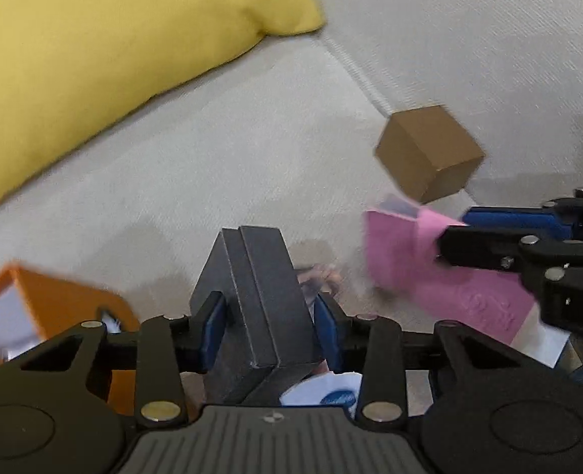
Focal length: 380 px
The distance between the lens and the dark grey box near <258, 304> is 139 mm.
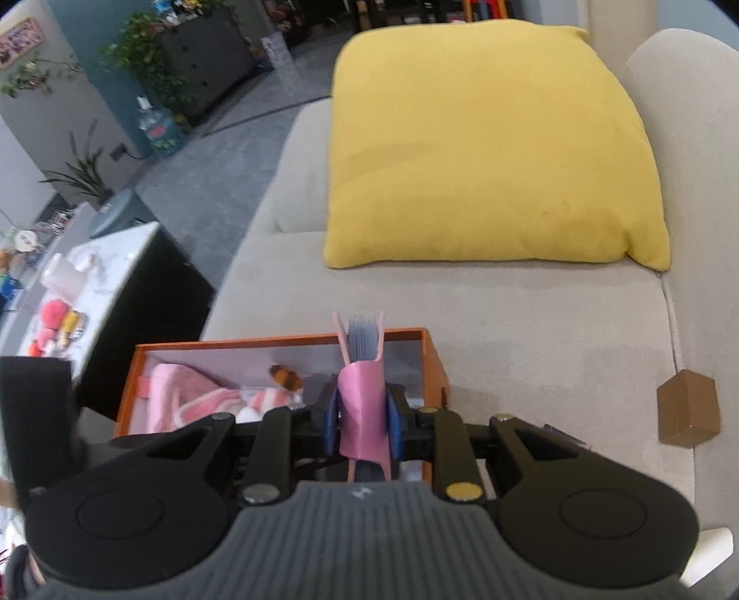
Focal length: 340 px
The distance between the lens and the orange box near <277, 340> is 252 mm.
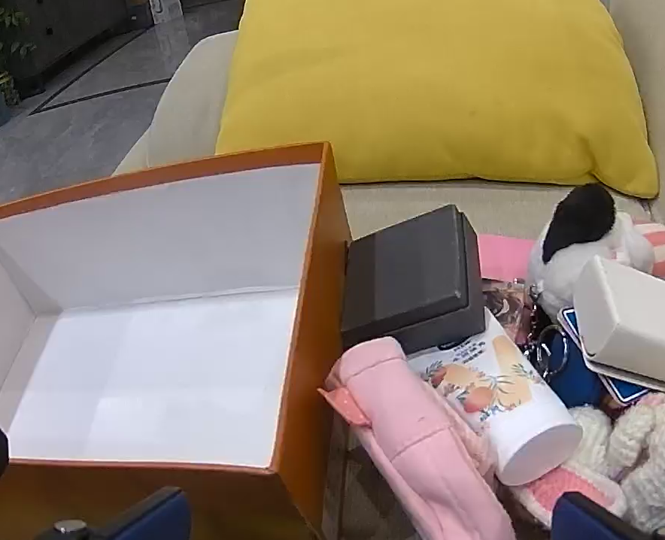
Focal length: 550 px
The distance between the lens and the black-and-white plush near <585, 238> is 281 mm.
